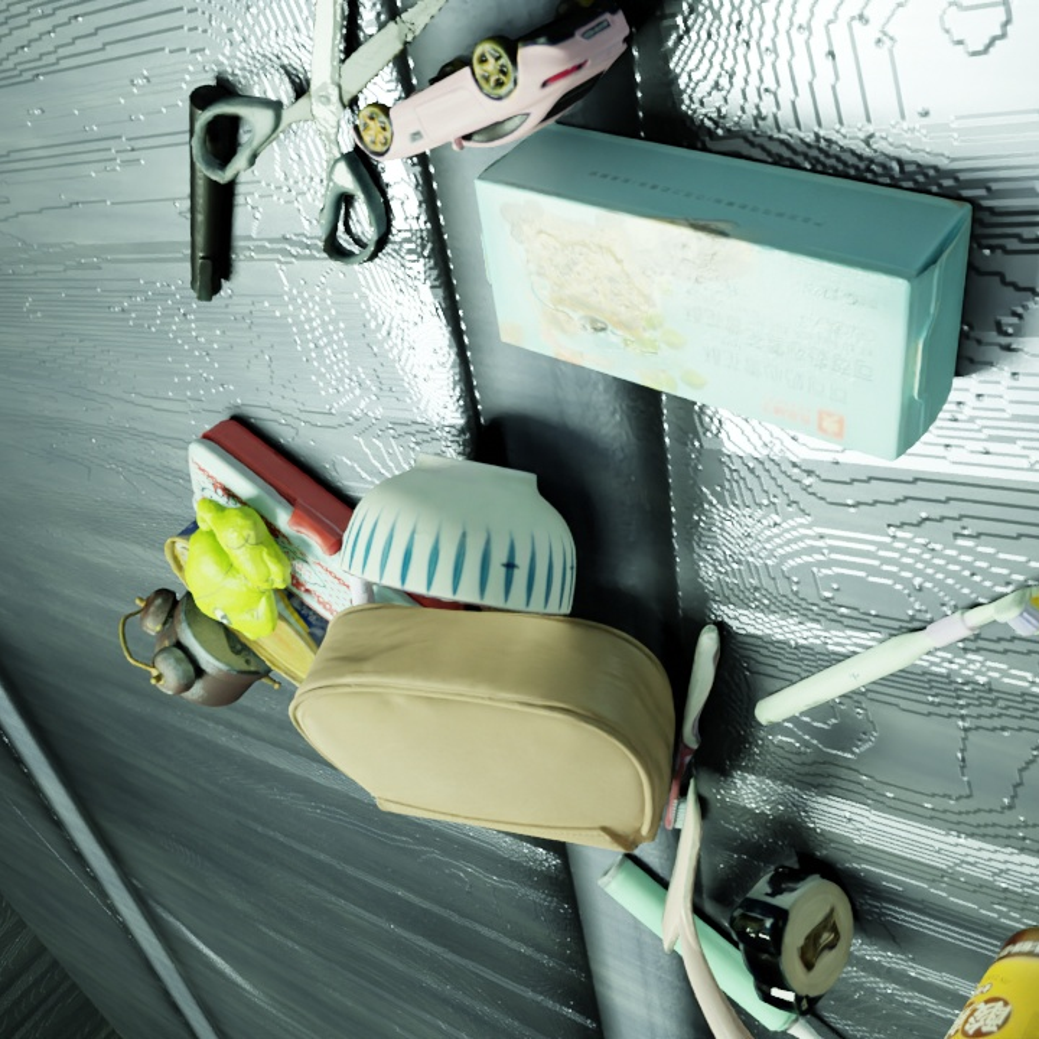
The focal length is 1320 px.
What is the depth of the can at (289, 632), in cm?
88.8
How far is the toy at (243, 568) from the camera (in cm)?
81.3
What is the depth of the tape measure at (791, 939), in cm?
72.0
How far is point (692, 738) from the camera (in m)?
0.70
